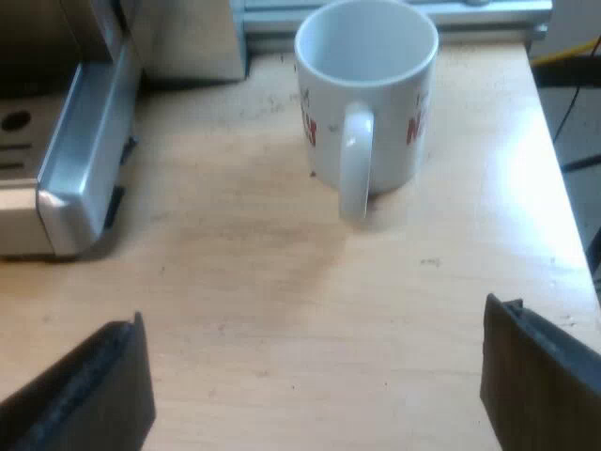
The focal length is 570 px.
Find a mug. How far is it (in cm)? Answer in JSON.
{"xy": [366, 52], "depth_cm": 36.5}
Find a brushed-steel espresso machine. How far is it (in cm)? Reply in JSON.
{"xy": [76, 55], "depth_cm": 38.9}
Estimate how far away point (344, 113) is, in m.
0.31
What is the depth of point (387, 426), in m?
0.28
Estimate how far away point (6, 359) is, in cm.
32.7
